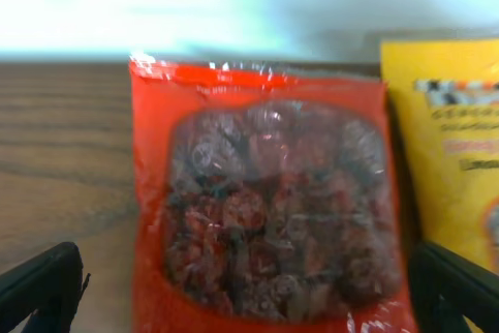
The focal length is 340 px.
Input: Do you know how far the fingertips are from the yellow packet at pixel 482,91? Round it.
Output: About 0.12 m.
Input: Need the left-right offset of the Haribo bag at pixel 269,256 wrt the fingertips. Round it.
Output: Maybe 0.01 m to the right.
